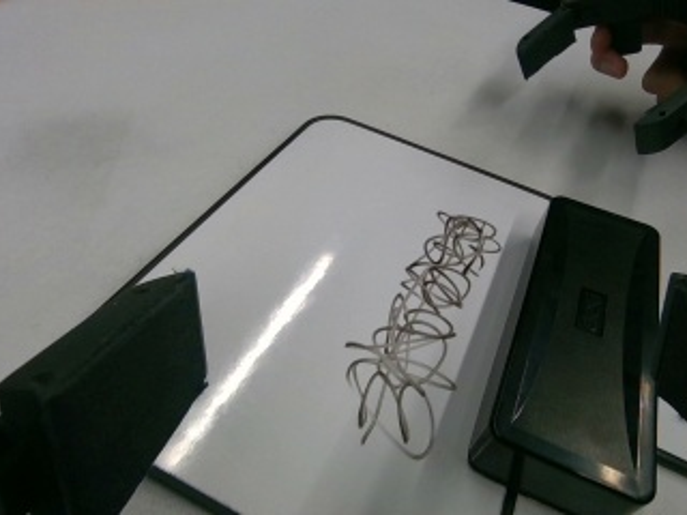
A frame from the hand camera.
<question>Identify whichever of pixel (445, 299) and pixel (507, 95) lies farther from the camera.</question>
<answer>pixel (507, 95)</answer>
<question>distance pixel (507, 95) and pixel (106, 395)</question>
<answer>roughly 33.1 centimetres</answer>
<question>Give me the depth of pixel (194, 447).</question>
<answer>roughly 15.3 centimetres</answer>
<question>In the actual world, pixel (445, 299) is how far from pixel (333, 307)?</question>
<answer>roughly 4.8 centimetres</answer>
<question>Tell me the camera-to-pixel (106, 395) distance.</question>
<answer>roughly 6.5 centimetres</answer>
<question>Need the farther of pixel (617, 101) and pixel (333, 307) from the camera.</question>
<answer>pixel (617, 101)</answer>
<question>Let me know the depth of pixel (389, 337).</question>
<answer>roughly 18.3 centimetres</answer>
